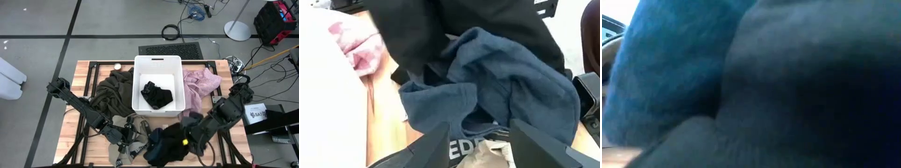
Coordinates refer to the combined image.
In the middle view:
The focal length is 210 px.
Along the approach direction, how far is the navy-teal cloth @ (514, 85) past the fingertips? roughly 117 mm
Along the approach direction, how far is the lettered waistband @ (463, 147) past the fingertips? roughly 104 mm
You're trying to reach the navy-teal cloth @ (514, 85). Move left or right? right
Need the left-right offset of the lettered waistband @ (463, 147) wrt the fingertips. 11 mm left
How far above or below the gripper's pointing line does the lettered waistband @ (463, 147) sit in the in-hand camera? 81 mm down
